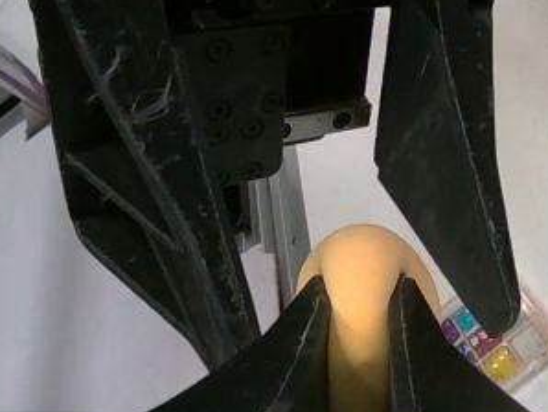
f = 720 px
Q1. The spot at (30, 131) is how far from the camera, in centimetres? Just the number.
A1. 101.0

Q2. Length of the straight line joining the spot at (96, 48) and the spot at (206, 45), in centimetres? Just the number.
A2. 4.3

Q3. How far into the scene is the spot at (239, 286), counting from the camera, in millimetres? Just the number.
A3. 150

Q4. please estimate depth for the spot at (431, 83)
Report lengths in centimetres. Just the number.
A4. 17.6

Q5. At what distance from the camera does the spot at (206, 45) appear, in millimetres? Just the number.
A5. 184

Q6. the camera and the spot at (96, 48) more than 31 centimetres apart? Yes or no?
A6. no

